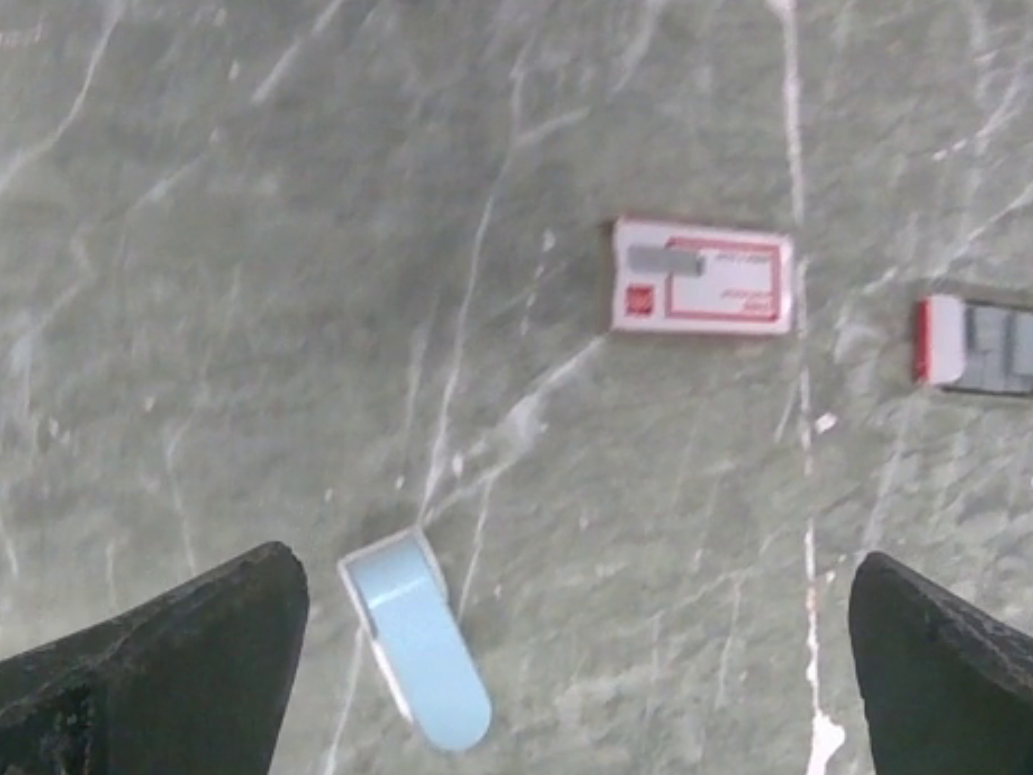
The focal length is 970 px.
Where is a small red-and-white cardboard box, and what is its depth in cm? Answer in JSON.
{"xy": [704, 277], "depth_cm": 33.8}
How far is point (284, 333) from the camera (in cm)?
30.3
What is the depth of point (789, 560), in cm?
37.3
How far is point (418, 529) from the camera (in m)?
0.32
